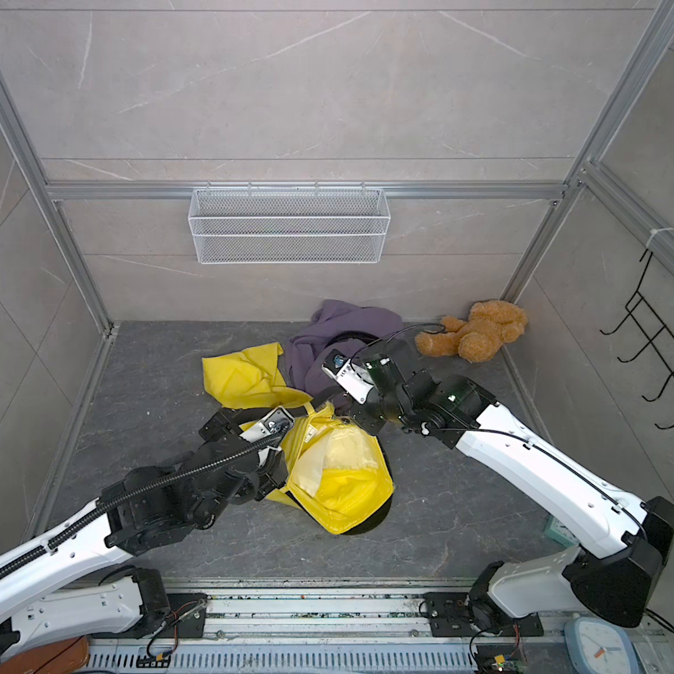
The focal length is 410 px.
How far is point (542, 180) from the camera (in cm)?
93.2
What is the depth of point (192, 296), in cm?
118.9
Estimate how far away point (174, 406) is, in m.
1.05
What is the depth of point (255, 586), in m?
0.81
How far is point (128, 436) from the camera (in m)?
0.99
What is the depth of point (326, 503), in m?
0.85
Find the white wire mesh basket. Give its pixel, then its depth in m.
(222, 231), 0.954 m
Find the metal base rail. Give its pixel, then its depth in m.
(253, 626), 0.743 m
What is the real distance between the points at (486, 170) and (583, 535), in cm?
79.1
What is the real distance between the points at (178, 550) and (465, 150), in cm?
103.7
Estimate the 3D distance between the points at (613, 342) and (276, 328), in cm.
79.7
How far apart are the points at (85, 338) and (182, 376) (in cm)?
32.6
